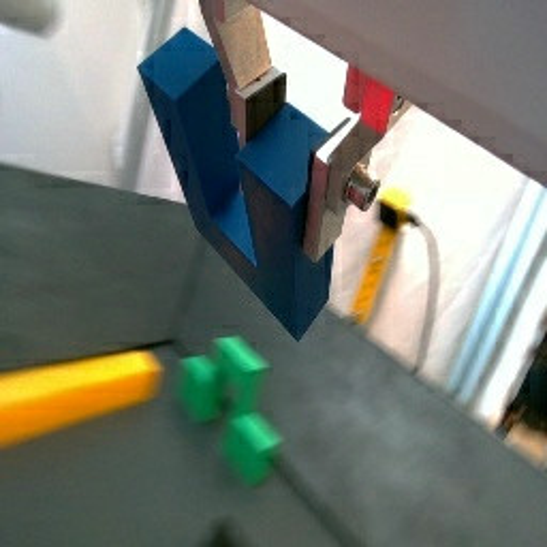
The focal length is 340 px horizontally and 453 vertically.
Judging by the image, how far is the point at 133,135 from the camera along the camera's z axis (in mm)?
893

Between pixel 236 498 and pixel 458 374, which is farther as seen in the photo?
pixel 458 374

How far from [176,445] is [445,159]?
52.7 centimetres

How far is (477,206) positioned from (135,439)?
0.551 metres

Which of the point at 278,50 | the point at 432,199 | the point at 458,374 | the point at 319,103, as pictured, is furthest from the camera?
the point at 278,50

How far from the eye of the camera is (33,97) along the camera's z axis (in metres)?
0.739

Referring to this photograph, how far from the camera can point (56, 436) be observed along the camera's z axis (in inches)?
14.27

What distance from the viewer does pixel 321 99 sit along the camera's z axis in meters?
0.671

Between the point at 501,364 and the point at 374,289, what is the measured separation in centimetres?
19.8

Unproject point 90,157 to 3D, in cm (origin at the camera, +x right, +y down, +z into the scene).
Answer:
(-45.9, -23.2, 86.5)

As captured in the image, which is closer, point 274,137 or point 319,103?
point 274,137

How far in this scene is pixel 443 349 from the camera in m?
0.534

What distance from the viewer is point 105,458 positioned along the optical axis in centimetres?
36.7

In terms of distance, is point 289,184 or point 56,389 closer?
point 289,184

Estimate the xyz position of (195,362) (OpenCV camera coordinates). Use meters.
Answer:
(-0.105, 0.095, 0.492)

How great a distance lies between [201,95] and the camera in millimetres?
156

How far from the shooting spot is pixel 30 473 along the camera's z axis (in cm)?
32.2

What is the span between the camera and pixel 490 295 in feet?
1.629

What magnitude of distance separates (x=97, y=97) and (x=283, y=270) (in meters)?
0.871

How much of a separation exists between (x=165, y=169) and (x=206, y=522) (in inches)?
27.40

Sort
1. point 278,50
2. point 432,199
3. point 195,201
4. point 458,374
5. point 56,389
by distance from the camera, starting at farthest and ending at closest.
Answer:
point 278,50 > point 432,199 > point 458,374 > point 56,389 > point 195,201

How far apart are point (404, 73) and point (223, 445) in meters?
0.438

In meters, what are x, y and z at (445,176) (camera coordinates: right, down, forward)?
(0.294, -0.123, 0.548)
